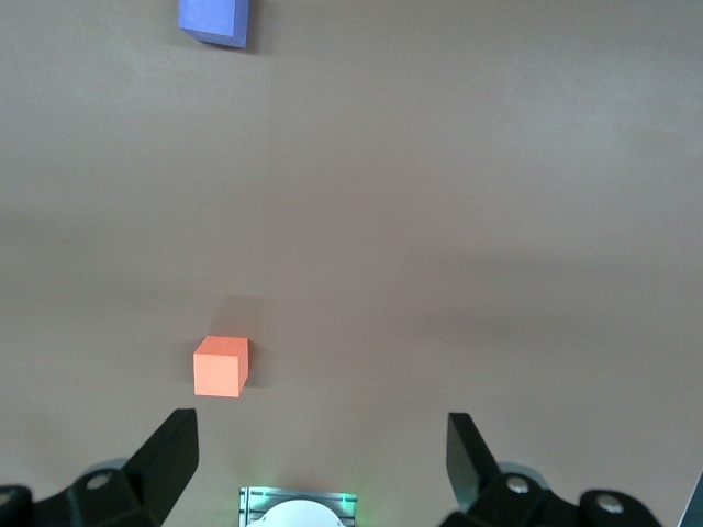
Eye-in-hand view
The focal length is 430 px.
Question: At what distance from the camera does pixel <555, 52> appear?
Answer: 52.6cm.

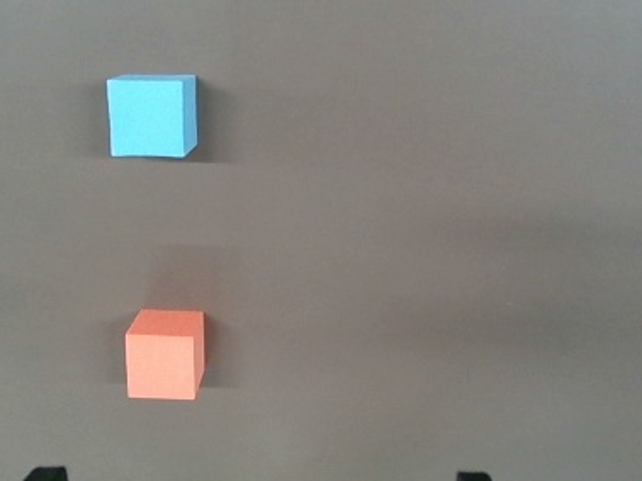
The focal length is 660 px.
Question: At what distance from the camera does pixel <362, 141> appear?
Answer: 58.4cm.

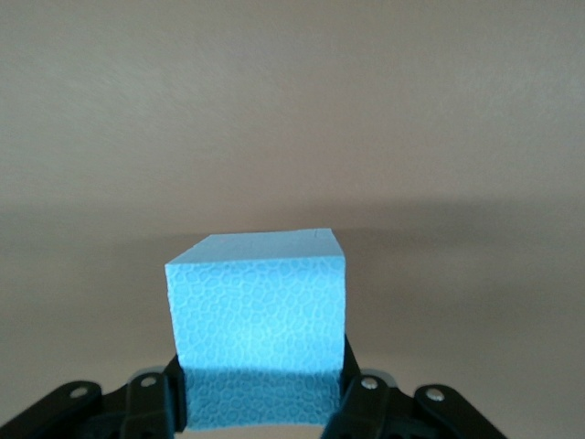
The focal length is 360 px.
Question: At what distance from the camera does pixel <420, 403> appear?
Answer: 10.5cm.

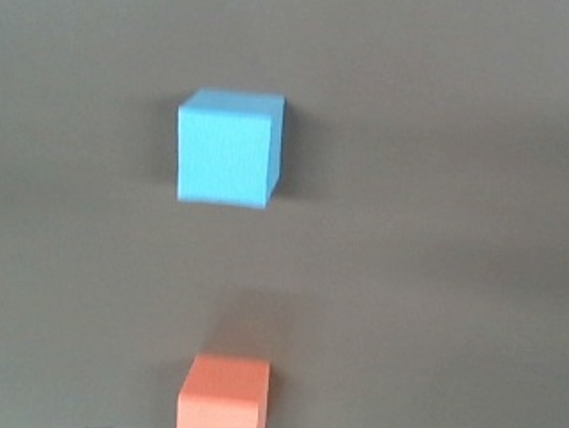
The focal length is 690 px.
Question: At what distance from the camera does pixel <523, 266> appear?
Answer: 51.0cm.

